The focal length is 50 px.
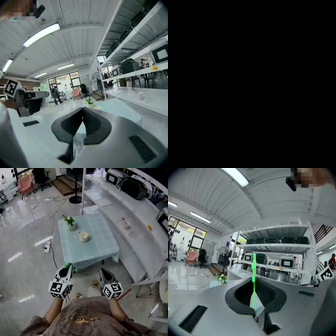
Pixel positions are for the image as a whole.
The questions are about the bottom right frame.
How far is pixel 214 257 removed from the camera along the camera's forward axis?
3378mm

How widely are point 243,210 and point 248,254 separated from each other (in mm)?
1811

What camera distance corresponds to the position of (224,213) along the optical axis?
1859 mm

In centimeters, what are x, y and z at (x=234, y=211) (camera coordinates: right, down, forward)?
(-77.1, -175.9, 174.0)

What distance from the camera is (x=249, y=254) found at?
4.390ft

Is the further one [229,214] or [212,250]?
[212,250]

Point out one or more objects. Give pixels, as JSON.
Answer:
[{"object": "star stick", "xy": [253, 268]}]

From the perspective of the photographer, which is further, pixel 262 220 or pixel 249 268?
pixel 249 268

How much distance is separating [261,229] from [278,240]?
0.473 metres

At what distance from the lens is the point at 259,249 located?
1568mm

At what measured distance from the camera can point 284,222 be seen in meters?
1.540

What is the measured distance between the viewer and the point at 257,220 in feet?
6.546

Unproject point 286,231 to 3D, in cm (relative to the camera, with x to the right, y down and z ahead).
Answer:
(82.8, -50.9, 100.2)

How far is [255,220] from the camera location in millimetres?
2072

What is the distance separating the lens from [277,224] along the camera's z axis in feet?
5.915

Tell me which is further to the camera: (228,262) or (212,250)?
(228,262)

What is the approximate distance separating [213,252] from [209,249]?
1.261ft

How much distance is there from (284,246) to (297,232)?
2.183 feet
